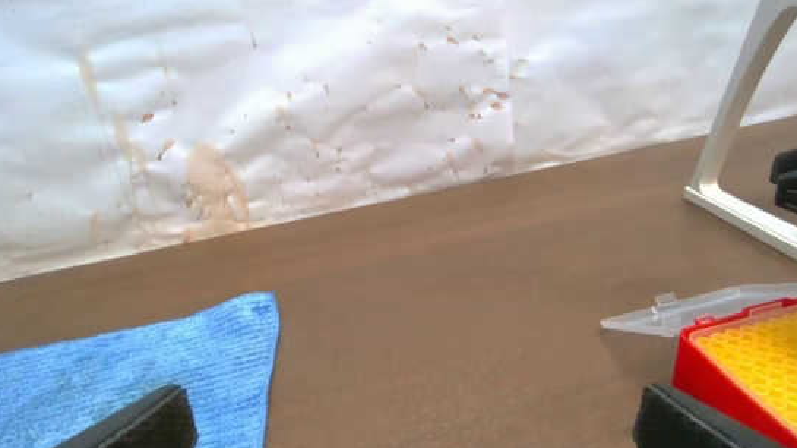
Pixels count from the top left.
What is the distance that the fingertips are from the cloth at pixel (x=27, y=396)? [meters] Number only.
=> 0.419
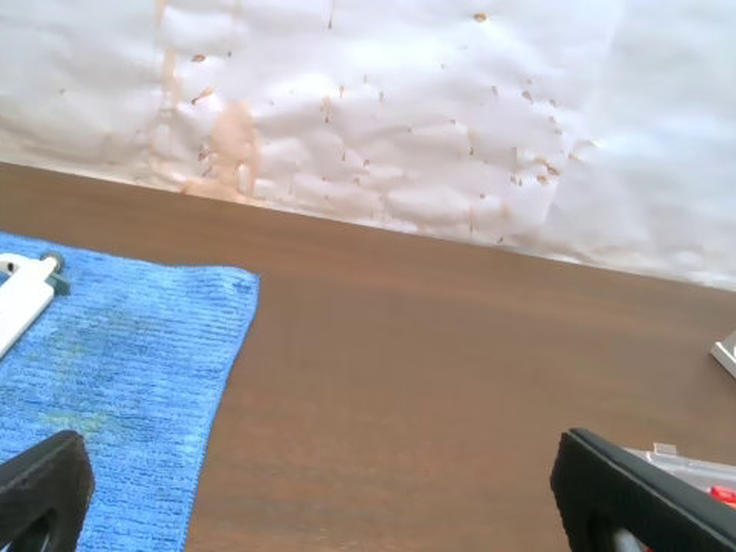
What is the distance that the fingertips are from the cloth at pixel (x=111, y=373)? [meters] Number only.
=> 0.269
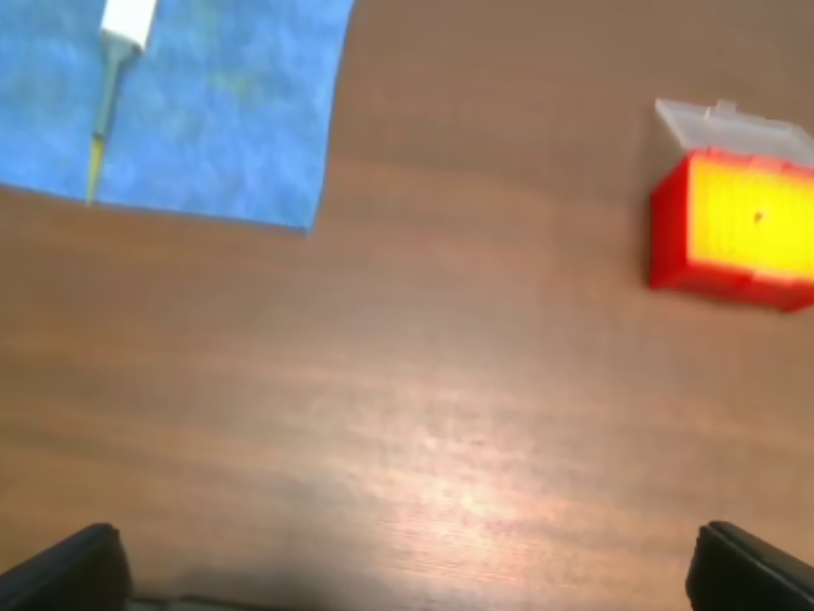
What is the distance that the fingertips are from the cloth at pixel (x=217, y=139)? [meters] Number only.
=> 0.410
